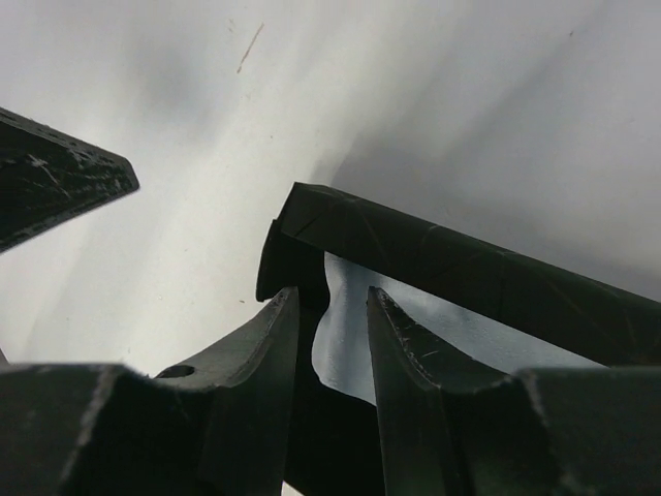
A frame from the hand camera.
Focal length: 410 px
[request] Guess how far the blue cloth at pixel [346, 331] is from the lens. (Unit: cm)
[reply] 17.7 cm
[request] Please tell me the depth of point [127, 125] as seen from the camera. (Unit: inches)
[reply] 9.6 in
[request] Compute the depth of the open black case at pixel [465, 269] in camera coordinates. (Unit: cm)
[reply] 12.5 cm
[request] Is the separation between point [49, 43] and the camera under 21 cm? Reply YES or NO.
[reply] NO
